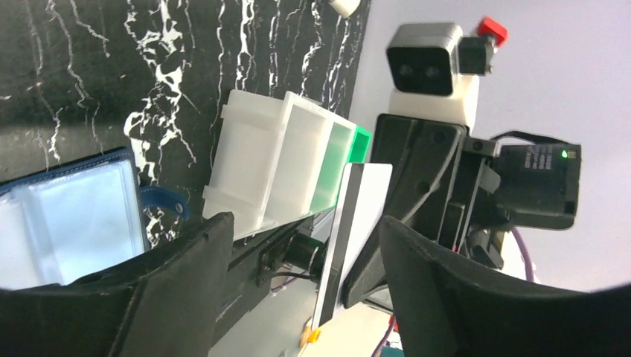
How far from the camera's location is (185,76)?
28.7 centimetres

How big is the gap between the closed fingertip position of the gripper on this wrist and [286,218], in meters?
0.304

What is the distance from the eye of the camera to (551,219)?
0.831 feet

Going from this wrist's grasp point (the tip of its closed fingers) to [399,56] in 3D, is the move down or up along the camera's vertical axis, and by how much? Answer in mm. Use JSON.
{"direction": "up", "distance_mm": 98}

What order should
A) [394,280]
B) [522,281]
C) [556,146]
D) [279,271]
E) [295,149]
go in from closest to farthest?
[522,281]
[394,280]
[556,146]
[295,149]
[279,271]

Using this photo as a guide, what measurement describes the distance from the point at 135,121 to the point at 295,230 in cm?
40.8

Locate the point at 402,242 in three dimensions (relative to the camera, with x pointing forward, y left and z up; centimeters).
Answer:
(11.5, -3.3, -2.2)

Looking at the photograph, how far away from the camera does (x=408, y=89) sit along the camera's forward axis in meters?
0.221

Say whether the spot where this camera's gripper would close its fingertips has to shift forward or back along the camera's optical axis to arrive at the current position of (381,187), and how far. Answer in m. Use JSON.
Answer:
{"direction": "forward", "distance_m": 0.030}

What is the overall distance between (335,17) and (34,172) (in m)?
0.465

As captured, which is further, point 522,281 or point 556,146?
point 556,146

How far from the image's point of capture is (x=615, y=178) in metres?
0.580

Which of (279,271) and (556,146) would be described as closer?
(556,146)

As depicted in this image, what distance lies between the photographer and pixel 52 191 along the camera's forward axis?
0.678ft

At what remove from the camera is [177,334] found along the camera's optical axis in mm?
91

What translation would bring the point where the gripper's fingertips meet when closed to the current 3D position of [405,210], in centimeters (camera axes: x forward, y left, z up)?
(4.1, -5.9, 0.1)

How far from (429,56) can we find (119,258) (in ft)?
0.909

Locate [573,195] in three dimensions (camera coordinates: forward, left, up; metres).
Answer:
(0.226, -0.188, -0.010)

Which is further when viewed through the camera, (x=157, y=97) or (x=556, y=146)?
(x=157, y=97)

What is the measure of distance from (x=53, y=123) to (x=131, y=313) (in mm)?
198

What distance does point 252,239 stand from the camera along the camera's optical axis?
1.620 ft

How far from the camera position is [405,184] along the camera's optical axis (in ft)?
0.647

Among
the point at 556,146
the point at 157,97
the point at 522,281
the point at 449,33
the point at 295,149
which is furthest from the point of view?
the point at 295,149

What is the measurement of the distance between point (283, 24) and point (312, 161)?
0.174m

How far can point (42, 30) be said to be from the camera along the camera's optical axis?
18.4 centimetres

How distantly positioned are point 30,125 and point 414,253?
0.755ft

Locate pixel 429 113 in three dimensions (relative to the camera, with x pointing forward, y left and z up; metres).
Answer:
(0.216, -0.081, 0.046)
